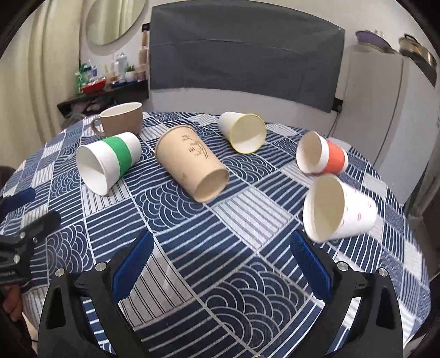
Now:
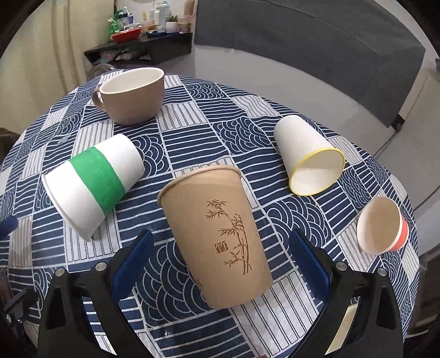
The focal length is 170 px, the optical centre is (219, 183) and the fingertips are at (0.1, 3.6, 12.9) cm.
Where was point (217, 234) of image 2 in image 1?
[188, 145]
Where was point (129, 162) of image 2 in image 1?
[134, 145]
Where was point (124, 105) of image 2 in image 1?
[119, 124]
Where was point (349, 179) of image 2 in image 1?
[284, 143]
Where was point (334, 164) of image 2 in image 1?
[260, 129]
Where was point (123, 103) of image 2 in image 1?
[118, 123]
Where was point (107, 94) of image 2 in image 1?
[106, 117]
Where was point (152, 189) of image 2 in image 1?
[146, 165]
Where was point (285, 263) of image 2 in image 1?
[242, 184]
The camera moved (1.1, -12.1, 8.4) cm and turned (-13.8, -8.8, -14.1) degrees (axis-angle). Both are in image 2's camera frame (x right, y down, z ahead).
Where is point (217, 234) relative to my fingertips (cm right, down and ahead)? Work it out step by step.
In image 1: (188, 145)
Lens distortion: small
With the camera's turn undone = (188, 145) rotated by (13.8, 8.8, 14.1) degrees = (229, 96)
Disparity in y = 96 − 234 = -138 px
Pixels from centre = 96 − 183 = -87 px
Depth = (focal length × move down − pixels from centre × move ahead) ÷ disparity = (170 × (-12.1) − (-87) × 8.4) ÷ (-138) = (-2057 − (-730.8)) ÷ (-138) = -1326.2 ÷ (-138) = 9.6 cm
Right of the camera = (x − centre x) × depth ÷ focal length = (217 − 219) × 9.6 ÷ 170 = -0.1 cm
Down from the camera = (y − centre y) × depth ÷ focal length = (234 − 183) × 9.6 ÷ 170 = 2.9 cm
Offset = (right, down, depth) − fingertips = (-0.1, 2.9, 9.6) − (0.1, 3.6, 12.9) = (-0.2, -0.7, -3.3) cm
Between the fingers? maybe
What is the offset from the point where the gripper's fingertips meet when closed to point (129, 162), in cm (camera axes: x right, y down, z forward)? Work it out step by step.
In image 1: (134, 145)
Lens distortion: too large to triangulate
Estimated depth ≈ 13.5 cm
Right of the camera ≈ -8.0 cm
Down from the camera ≈ -1.8 cm
Offset = (right, down, depth) − fingertips = (-8.0, -1.8, 13.5) − (0.1, 3.6, 12.9) = (-8.1, -5.4, 0.6) cm
Between the fingers? no
